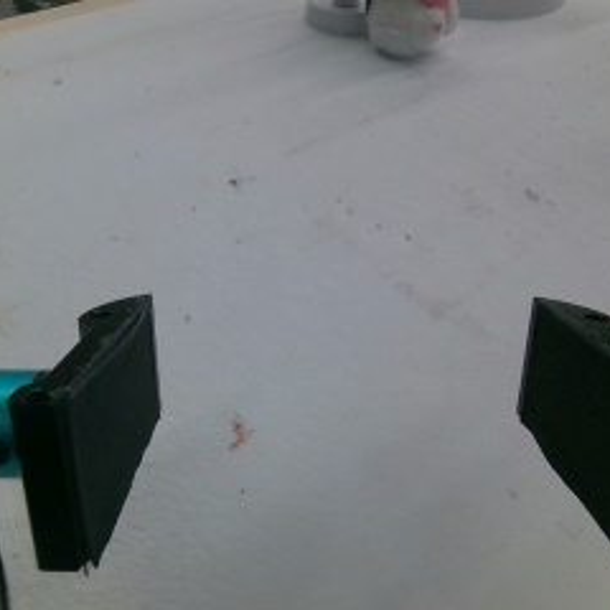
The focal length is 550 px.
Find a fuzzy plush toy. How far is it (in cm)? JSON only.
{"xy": [392, 31], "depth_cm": 34.8}
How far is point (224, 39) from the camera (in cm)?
38.4
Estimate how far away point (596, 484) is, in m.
0.082
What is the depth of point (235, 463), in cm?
17.1
